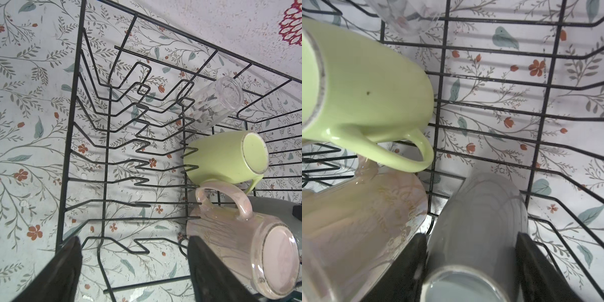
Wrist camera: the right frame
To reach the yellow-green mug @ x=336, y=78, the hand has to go left.
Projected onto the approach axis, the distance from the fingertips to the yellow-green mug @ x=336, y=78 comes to 3.4 cm.
